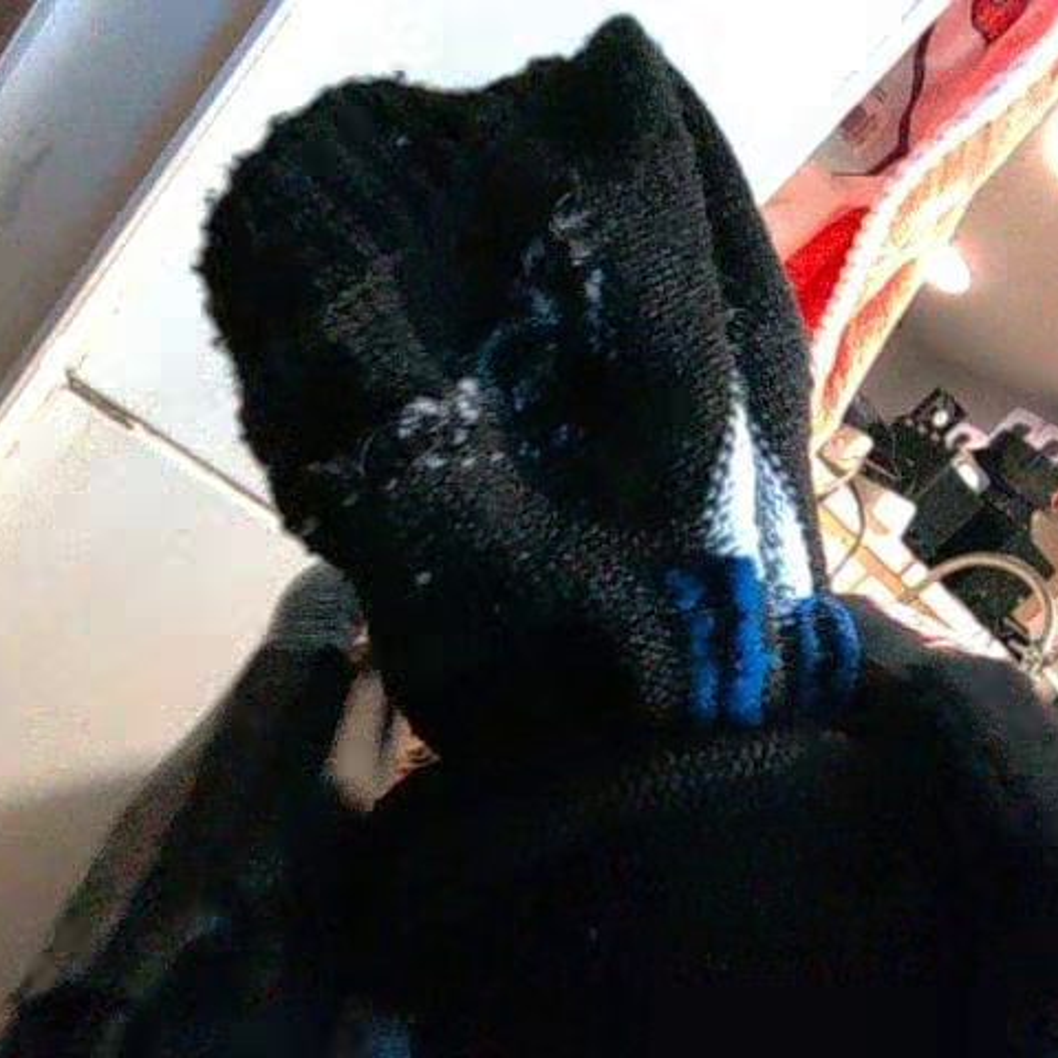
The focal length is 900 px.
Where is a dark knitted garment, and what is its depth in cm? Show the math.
Location: (505, 314)
Edge pixels: (452, 96), (604, 730)
Apparent span = sqrt((604 - 452)**2 + (730 - 96)**2) = 652 px
True span ~ 5.1 cm
Depth = focal length * true span / apparent span = 900 * 5.1 / 652 = 7.0 cm
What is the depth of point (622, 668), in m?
0.06
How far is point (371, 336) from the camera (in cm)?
6.3
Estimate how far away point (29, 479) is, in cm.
29.0
